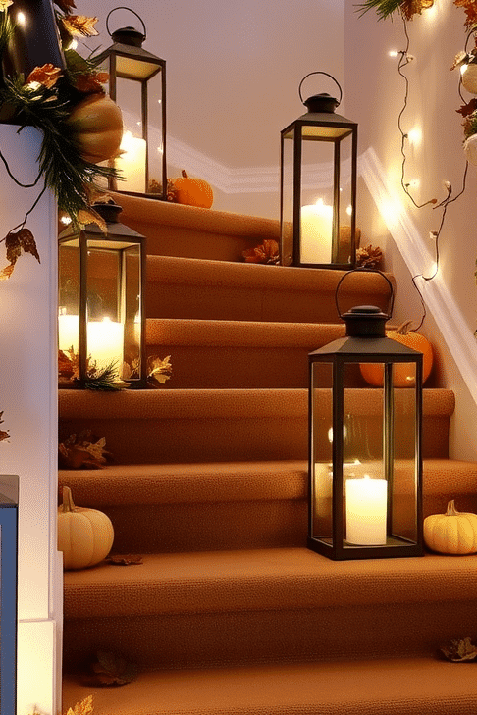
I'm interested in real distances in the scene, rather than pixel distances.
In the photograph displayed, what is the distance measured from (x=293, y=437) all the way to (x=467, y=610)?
658 mm

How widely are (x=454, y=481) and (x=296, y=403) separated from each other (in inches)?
17.6

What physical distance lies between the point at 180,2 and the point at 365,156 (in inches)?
57.2

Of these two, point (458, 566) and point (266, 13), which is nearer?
point (458, 566)

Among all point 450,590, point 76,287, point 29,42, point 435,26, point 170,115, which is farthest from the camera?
point 170,115

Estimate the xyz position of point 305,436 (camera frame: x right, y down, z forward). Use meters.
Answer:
(0.18, 0.21, 2.52)

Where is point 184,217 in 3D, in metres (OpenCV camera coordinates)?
(-0.18, -0.45, 3.16)

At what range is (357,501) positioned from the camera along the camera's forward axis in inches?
84.6

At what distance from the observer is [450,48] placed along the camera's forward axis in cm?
277

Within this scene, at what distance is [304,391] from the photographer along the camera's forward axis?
253 centimetres

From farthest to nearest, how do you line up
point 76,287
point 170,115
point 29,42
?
point 170,115 → point 76,287 → point 29,42

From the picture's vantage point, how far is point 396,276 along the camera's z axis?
3.22 metres

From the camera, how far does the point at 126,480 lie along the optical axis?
2.16 meters

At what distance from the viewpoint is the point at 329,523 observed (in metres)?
2.22

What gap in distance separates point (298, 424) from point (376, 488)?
41cm

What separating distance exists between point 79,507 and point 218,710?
59 centimetres

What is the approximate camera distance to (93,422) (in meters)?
2.40

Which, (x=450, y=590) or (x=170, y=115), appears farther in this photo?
(x=170, y=115)

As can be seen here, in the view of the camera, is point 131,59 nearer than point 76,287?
No

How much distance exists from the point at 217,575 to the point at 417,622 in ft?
1.49

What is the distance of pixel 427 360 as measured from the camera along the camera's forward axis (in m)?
2.77

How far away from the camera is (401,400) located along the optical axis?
2335 millimetres

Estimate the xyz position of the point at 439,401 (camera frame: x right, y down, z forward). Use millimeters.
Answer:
(545, 121, 2615)
